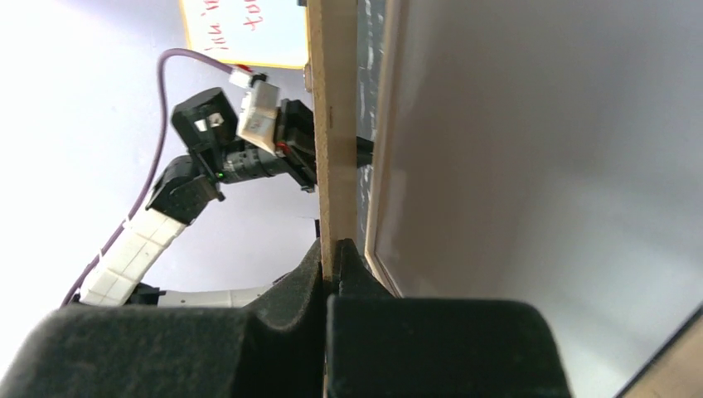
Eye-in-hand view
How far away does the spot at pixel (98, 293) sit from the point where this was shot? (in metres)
The depth is 0.478 metres.
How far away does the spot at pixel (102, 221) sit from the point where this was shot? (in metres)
The depth is 0.818 metres.
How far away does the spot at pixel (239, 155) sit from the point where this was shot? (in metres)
The depth is 0.441 metres.
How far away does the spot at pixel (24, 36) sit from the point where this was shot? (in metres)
The depth is 0.680 metres.
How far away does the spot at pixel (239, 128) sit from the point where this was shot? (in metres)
The depth is 0.371 metres.
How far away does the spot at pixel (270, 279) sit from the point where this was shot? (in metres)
The depth is 0.977 metres.
